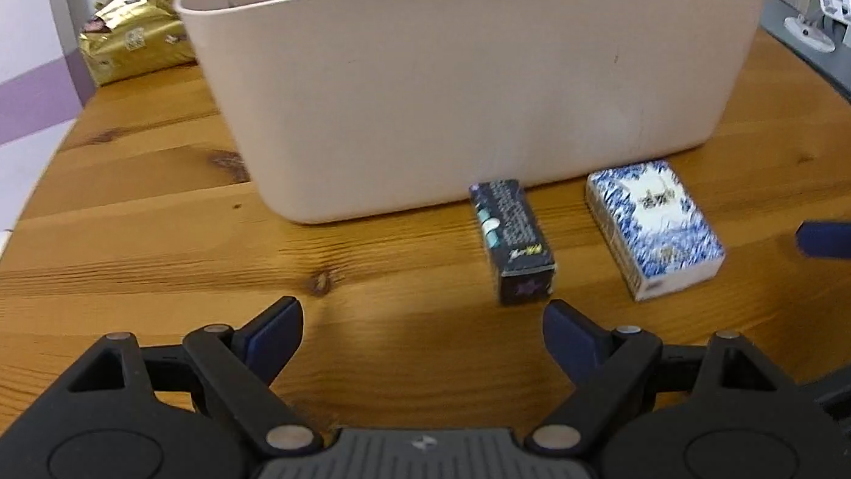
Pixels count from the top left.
> Starting from the middle of the photo, should the arm slide left or right to touch the gold foil package?
left
> Is it a mistake to try to cover the white box at (x=661, y=242) with a cloth cut exactly to the outline of the beige basket at (x=394, y=55)?
no
> In a per-half count of items, which half's total, left or right, does the gold foil package not add to?
right
